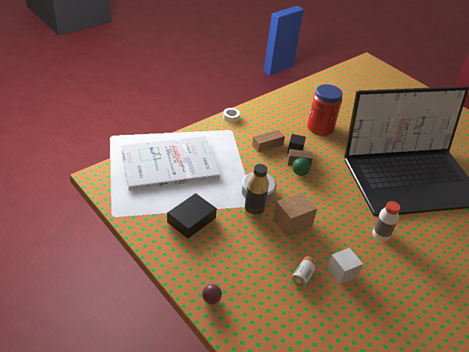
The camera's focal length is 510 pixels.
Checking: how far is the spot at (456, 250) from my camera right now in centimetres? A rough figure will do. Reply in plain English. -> The estimated depth of the spot at (456, 250) from the camera is 119 cm.
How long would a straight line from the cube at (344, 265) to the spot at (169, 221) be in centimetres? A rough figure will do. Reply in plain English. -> Taking depth into account, the cube at (344, 265) and the spot at (169, 221) are 40 cm apart.
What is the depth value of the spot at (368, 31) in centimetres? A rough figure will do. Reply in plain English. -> The image puts the spot at (368, 31) at a depth of 358 cm.
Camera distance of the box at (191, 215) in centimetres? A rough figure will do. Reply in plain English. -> Looking through the camera, the box at (191, 215) is about 116 cm away.
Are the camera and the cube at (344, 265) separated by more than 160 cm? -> no
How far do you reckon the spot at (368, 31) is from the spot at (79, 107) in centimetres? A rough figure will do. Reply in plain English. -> The distance of the spot at (368, 31) from the spot at (79, 107) is about 208 cm.
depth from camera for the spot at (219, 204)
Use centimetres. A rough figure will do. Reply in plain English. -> The range from the camera to the spot at (219, 204) is 124 cm.
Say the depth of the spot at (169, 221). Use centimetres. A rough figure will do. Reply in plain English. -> In camera coordinates, the spot at (169, 221) has a depth of 117 cm.
